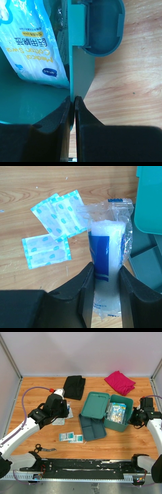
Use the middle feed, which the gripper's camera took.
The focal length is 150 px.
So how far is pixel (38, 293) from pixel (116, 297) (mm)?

Approximately 104mm.

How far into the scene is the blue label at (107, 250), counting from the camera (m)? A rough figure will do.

Roughly 0.12m.

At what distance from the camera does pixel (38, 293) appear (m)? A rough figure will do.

I'd say 0.04m.

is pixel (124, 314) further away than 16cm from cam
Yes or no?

No

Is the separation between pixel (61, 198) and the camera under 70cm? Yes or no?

Yes

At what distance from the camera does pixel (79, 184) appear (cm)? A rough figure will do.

Close to 33cm.

